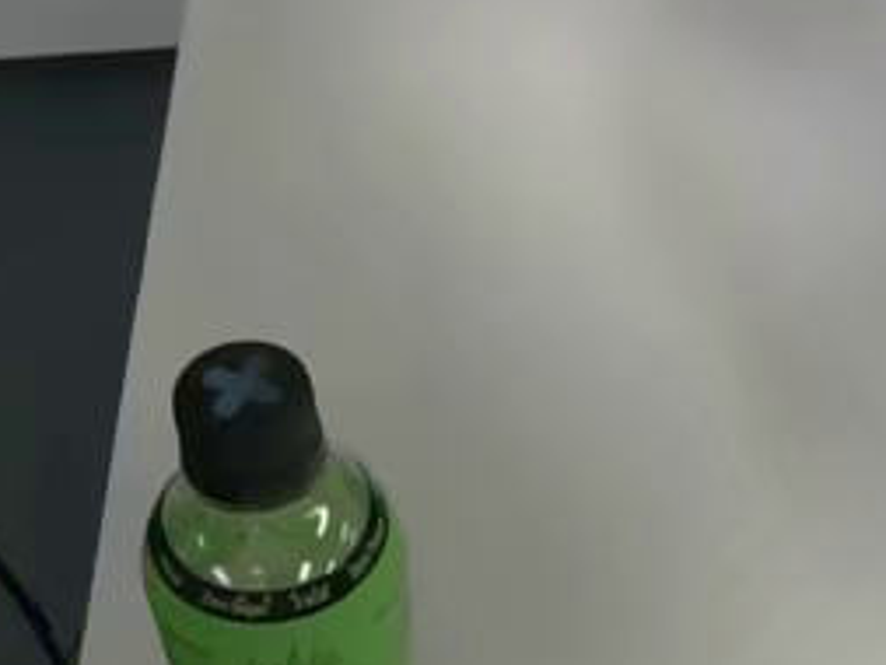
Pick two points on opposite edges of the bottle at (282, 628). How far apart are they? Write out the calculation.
True span ≈ 6.0 cm
Opposite edges: (159, 637), (411, 619)
Span in pixels = √((411 - 159)² + (637 - 619)²) = 253 px
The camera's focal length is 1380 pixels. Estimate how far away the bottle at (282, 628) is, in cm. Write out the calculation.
Depth = focal length · true span / span in pixels = 1380 · 6.0 / 253 = 32.7 cm
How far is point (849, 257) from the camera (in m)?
0.617
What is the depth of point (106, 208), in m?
1.806
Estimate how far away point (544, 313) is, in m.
0.598
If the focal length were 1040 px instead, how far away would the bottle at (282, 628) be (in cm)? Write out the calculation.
Depth = focal length · true span / span in pixels = 1040 · 6.0 / 253 = 24.7 cm
